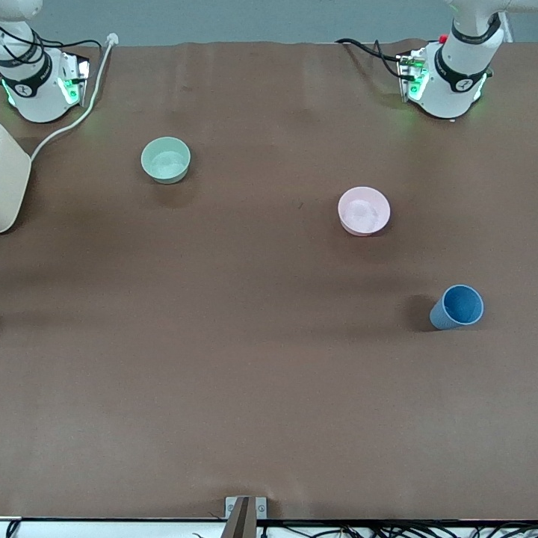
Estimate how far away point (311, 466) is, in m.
0.992
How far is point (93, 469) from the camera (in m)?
0.996
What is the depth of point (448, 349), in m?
1.067
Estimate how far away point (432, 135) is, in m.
1.257
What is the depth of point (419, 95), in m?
1.275
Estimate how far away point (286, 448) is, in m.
1.002
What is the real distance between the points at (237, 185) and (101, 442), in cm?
66.2
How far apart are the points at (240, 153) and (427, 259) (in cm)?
52.1
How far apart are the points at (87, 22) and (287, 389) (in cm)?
227.8
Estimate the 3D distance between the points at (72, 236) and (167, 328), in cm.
33.2
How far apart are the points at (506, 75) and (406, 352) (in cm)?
82.7
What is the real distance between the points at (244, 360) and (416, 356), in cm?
37.1
